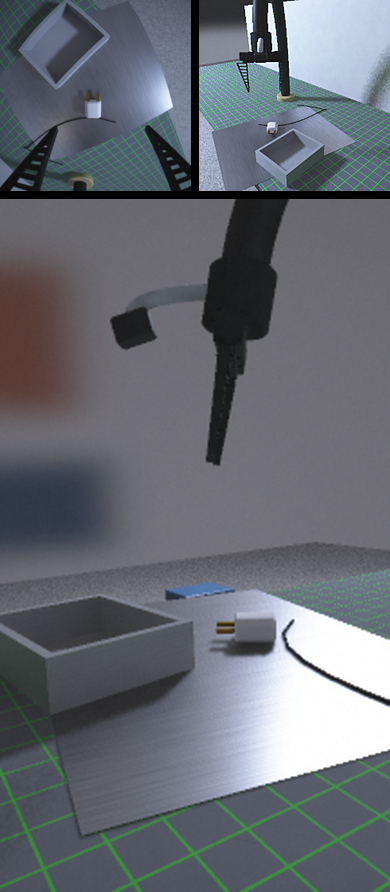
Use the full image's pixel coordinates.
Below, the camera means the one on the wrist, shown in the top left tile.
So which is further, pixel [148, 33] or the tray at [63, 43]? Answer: Pixel [148, 33] sits farther back.
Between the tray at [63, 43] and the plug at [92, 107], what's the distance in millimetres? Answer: About 161 mm.
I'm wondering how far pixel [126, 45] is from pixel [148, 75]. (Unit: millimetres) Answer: About 93 mm.
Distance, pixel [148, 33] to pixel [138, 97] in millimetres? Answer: Close to 886 mm.
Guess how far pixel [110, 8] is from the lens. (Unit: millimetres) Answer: Roughly 240 mm from the viewpoint.
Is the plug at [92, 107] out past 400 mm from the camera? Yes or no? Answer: no
